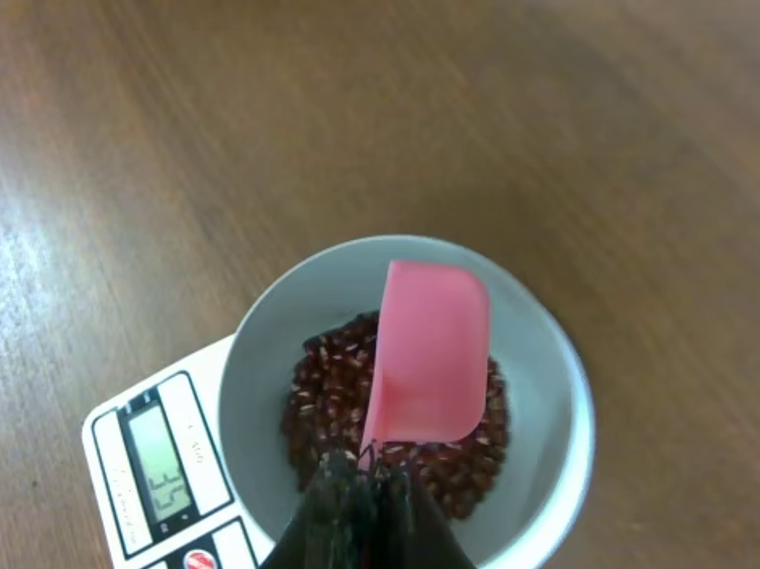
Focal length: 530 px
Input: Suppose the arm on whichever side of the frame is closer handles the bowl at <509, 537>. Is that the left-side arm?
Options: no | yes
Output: no
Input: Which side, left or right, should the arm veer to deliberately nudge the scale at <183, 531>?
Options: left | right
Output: left
